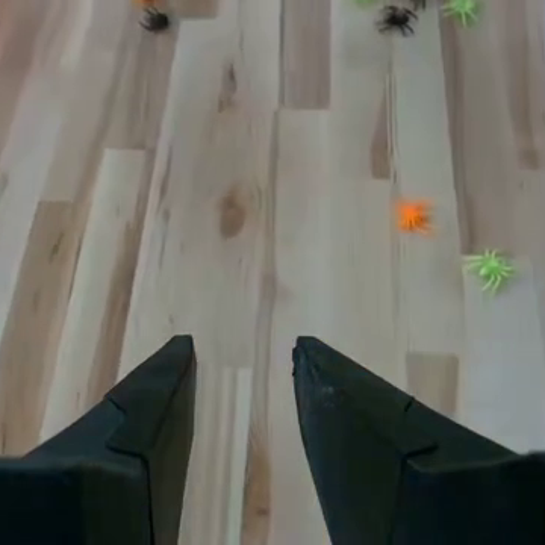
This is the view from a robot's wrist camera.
The lateral correction needed for the spider near 411,209 is to the right.
Projected onto the approach axis, the distance from the fingertips to the spider near 411,209 comes to 243 millimeters.
